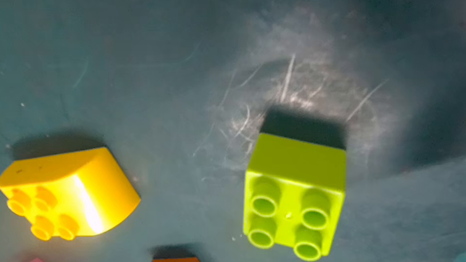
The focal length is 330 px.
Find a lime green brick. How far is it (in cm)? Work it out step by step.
Position in the image: (294, 185)
Edges: (282, 245), (304, 142)
Apparent span = √((304 - 282)² + (245 - 142)²) = 105 px
Actual span ≈ 3.5 cm
Distance = focal length · actual span / apparent span = 330 · 3.5 / 105 = 11.0 cm
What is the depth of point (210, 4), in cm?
9.7
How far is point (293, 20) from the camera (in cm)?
9.4
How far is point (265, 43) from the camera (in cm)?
9.9
